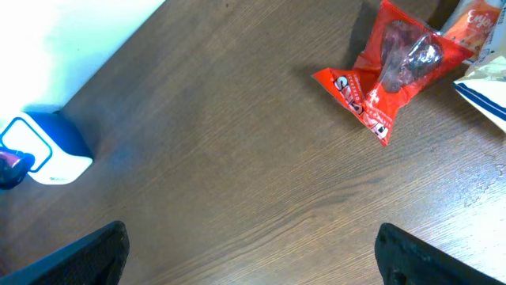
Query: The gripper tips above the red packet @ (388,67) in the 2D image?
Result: no
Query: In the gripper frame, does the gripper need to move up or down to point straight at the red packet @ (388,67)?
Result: up
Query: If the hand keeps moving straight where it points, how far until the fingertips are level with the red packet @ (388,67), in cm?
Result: 22.6
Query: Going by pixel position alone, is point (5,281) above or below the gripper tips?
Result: below
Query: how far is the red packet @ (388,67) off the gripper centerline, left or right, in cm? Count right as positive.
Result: +15.4
